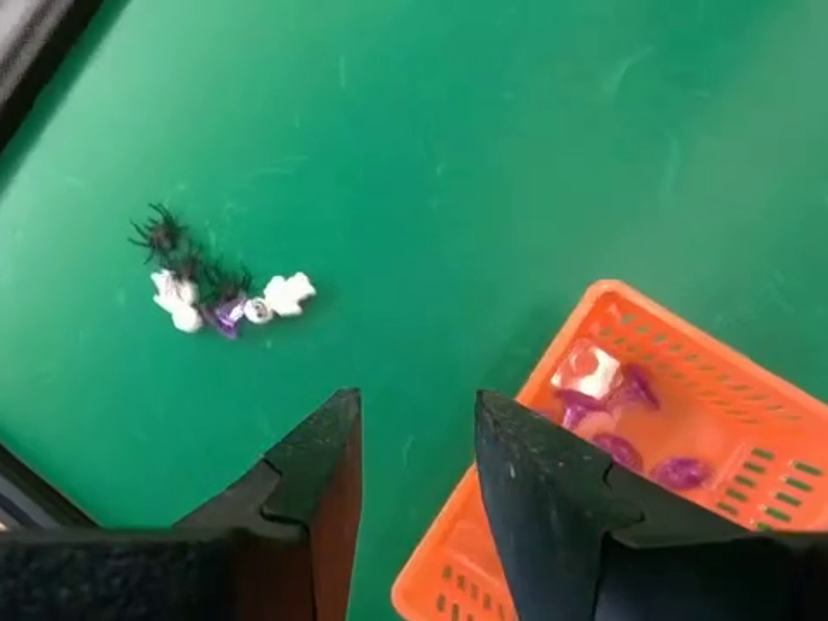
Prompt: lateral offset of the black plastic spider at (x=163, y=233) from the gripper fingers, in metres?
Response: 0.122 left

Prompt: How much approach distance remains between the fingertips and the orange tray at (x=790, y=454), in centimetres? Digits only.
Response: 9.3

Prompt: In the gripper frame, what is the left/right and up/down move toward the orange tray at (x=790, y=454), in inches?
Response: 6.2 right, then 2.8 down

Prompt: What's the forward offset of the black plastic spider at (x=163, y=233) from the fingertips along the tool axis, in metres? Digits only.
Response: 0.202

